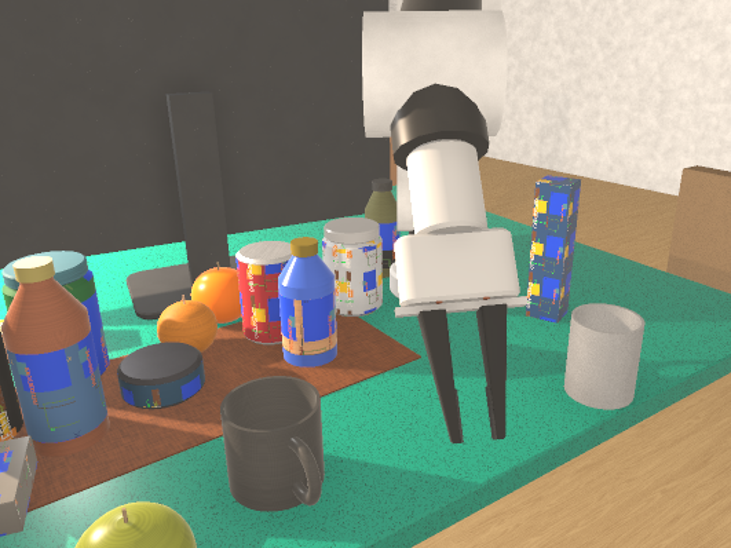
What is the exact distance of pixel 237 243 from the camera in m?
1.117

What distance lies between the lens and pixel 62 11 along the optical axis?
0.743 m

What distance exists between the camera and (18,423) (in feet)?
1.973

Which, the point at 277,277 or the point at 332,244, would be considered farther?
the point at 332,244

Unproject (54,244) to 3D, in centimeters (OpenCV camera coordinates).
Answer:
(-40.6, -3.9, 82.7)

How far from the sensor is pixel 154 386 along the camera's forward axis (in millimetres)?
627

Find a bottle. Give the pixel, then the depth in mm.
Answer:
[307,306], 681 mm

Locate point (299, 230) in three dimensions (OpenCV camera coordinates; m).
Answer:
(-0.124, -0.082, 1.176)

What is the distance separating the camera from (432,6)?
0.508 meters

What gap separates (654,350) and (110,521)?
600 millimetres

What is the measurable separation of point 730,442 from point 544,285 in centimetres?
118.6

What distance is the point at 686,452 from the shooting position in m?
1.594

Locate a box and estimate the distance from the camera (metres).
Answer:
(552, 247), 0.768 metres

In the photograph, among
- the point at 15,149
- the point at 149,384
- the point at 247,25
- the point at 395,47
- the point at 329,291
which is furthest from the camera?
the point at 247,25

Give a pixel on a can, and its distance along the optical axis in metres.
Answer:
(161, 375), 0.634 metres

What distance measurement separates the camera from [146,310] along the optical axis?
2.756 ft

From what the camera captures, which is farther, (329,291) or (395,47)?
(329,291)

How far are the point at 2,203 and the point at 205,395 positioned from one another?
37.7 centimetres

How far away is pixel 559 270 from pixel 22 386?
0.590 meters

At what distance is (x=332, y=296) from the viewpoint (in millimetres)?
698
